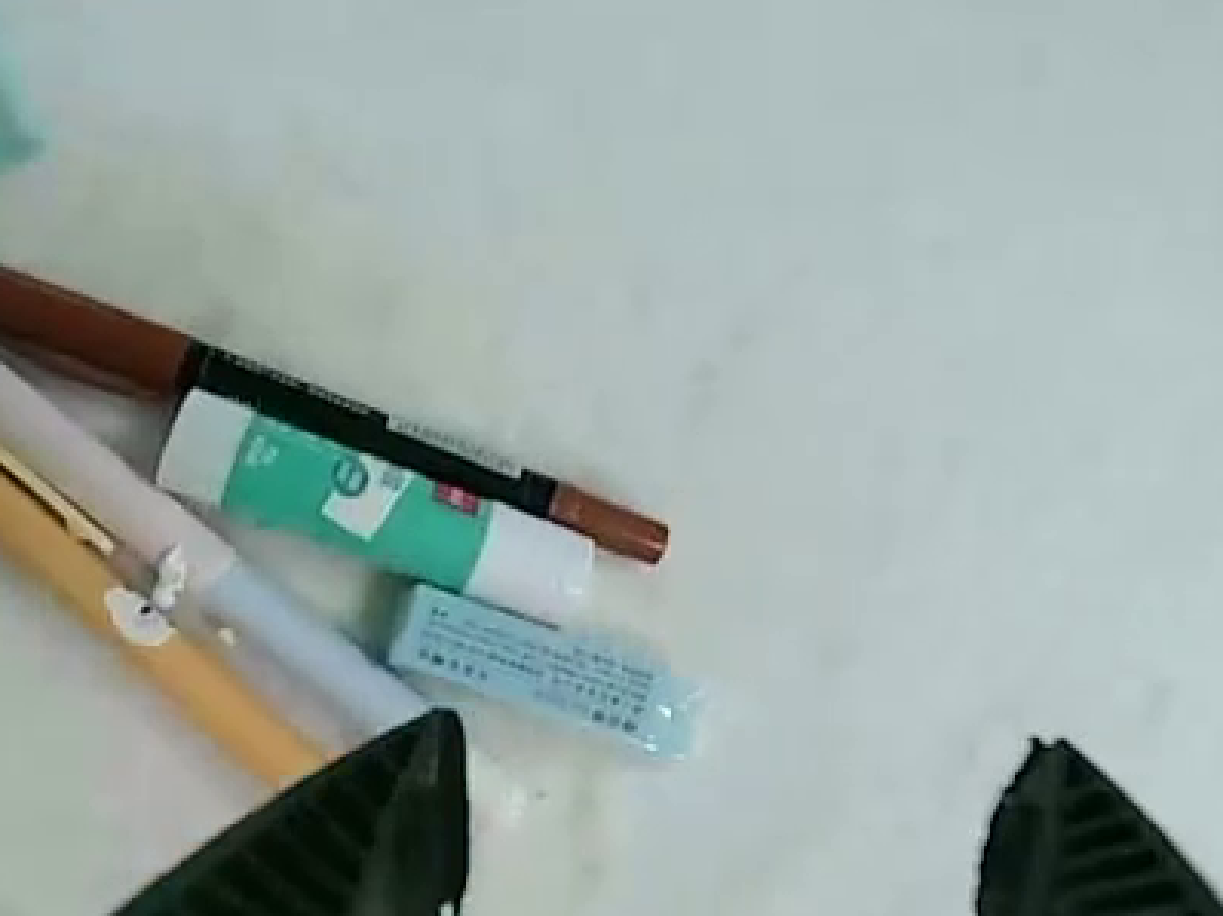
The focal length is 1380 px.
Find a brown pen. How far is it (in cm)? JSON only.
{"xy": [283, 393], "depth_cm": 25.7}
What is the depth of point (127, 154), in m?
0.273
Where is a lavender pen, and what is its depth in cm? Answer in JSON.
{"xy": [203, 592], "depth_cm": 25.0}
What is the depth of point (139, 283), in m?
0.268
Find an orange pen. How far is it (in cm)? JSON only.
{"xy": [50, 546], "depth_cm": 24.5}
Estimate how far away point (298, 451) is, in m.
0.250
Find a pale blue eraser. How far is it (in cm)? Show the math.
Location: (541, 669)
Opposite edges: (386, 615), (694, 719)
Size in pixels = sqrt((694 - 386)^2 + (719 - 615)^2) = 325 px
Actual size: about 6.4 cm
Depth = focal length * actual size / size in pixels = 1380 * 6.4 / 325 = 27.2 cm
